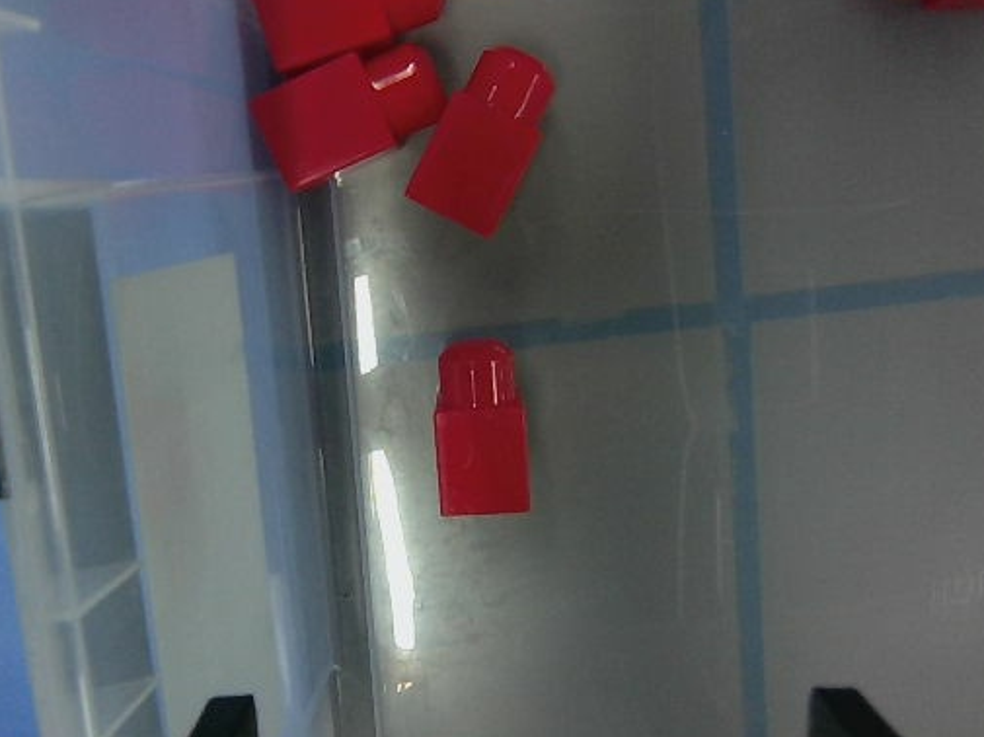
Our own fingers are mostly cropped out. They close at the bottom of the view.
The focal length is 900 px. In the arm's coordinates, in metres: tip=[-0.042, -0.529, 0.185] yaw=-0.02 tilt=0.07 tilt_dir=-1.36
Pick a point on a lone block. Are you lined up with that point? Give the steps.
Lone block: at (482, 429)
Where the gripper would land: (489, 481)
Error right in the image ≈ -0.002 m
Error up in the image ≈ 0.017 m
Image right, in the arm's axes = (cos(yaw), sin(yaw)) = (cos(-0.02), sin(-0.02)) = (1.000, -0.020)
Image up, in the arm's axes = (-sin(yaw), cos(yaw)) = (0.020, 1.000)
Move = error right * image right + error up * image up = -0.002 * (1.000, -0.020) + 0.017 * (0.020, 1.000) = (-0.002, 0.017) m
Target = tip + move = (-0.042, -0.529) + (-0.002, 0.017) = (-0.044, -0.512) m
Distance to move = sqrt((-0.002)^2 + 0.017^2) = 0.017 m
Lined up (within 0.02 m)? 0.017 < 0.02, so yes
